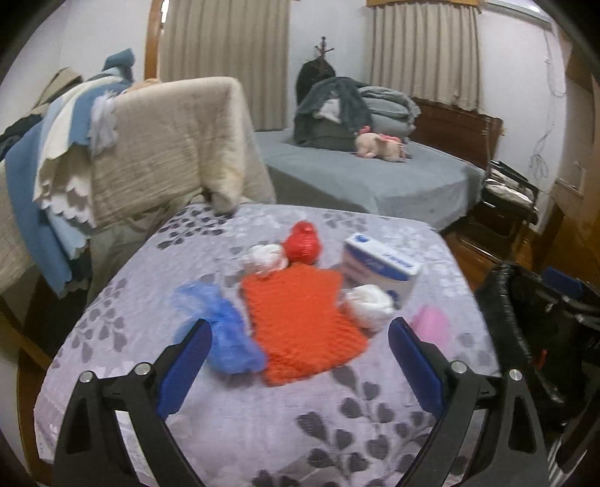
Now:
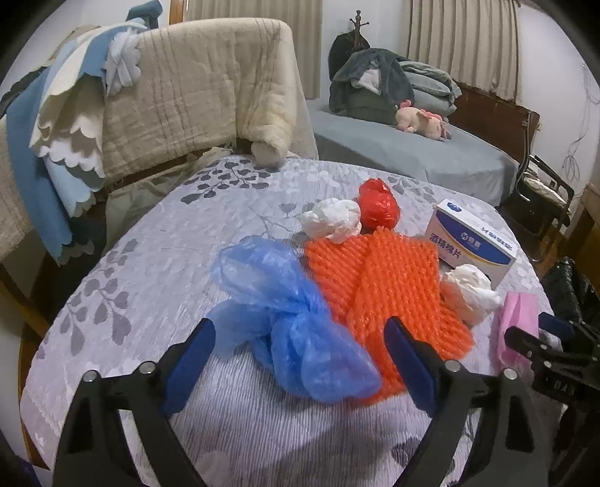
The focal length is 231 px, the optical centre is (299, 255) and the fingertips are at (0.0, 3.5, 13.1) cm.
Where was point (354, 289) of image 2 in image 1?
[270, 309]
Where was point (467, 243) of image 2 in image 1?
[372, 267]
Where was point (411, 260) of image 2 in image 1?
[316, 286]
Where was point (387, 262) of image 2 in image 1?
[296, 289]
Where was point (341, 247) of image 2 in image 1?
[267, 280]
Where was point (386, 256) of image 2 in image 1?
[296, 285]
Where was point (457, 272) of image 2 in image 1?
[354, 291]
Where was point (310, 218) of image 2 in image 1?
[244, 260]
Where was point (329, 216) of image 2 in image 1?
[256, 258]
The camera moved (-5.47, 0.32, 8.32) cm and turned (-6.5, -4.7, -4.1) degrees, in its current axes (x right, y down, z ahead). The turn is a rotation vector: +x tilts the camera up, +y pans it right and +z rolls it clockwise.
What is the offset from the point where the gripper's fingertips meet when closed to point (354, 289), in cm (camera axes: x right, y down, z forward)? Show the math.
Same point in image 1: (270, 309)
Lens distortion: small
With the camera's turn undone = (270, 309) rotated by (6.5, 4.7, 4.1) degrees = (287, 280)
Parallax in x = 287 - 354 = -67 px
Pixels from centre = 287 - 299 = -12 px
Depth = (focal length * move right - pixels from centre * move ahead) / parallax = (231 * (-5.47) - (-12) * 8.32) / (-67) = (-1263.57 - (-99.84)) / (-67) = -1163.73 / (-67) = 17.4 cm
Right of the camera = (x - centre x) * depth / focal length = (354 - 299) * 17.4 / 231 = 4.1 cm
Down from the camera = (y - centre y) * depth / focal length = (289 - 255) * 17.4 / 231 = 2.6 cm
Offset = (right, down, depth) - fingertips = (4.1, 2.6, 17.4) - (0.0, 3.5, 13.1) = (4.1, -0.9, 4.3) cm
Is that point where the fingertips would close? no
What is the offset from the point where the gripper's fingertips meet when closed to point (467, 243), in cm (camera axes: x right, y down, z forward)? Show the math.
Same point in image 1: (372, 267)
Lens distortion: too large to triangulate
Estimated depth ~ 18.5 cm
Right of the camera ~ 16.6 cm
Down from the camera ~ -1.2 cm
Offset = (right, down, depth) - fingertips = (16.6, -1.2, 18.5) - (0.0, 3.5, 13.1) = (16.6, -4.7, 5.4) cm
Is that point where the fingertips would close? no
